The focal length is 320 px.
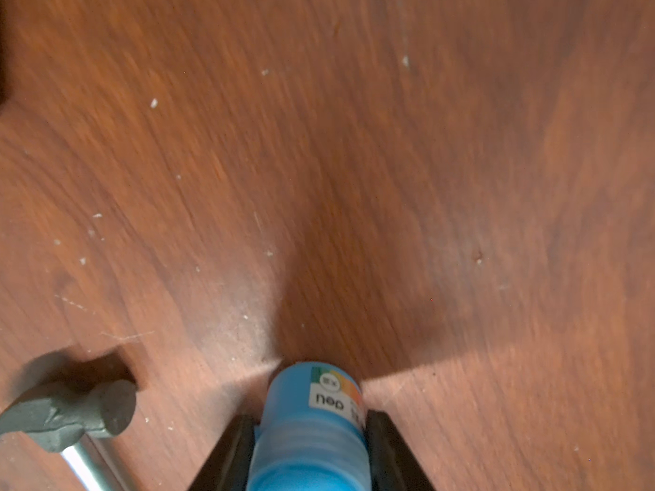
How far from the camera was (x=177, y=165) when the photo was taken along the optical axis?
79mm

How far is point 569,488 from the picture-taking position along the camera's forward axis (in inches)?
4.47

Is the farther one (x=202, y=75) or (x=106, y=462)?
(x=106, y=462)

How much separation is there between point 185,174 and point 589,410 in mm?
135

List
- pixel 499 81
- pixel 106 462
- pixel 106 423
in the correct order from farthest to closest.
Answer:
pixel 106 462, pixel 106 423, pixel 499 81

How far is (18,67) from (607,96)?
0.434 feet

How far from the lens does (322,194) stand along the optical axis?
8.0 cm

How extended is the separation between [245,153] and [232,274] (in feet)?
0.105

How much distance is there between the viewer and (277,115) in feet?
0.241

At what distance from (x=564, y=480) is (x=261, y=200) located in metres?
0.135

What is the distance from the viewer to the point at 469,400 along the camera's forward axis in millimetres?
101

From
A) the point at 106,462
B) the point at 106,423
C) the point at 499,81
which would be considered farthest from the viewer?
the point at 106,462

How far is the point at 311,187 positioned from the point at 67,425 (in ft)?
0.361

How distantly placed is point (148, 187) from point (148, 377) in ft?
0.213

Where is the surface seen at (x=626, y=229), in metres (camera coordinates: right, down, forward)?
(0.071, -0.003, 0.079)

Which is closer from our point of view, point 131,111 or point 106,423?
point 131,111

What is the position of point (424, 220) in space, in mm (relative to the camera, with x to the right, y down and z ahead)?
(24, -6, 81)

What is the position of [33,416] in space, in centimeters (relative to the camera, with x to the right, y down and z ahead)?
(-9.9, 5.4, 10.0)

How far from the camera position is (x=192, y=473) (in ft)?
0.410

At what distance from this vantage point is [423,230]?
0.082m

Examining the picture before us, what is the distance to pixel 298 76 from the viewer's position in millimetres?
70

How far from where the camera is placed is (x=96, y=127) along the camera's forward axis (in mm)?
77

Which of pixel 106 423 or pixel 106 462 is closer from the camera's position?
pixel 106 423
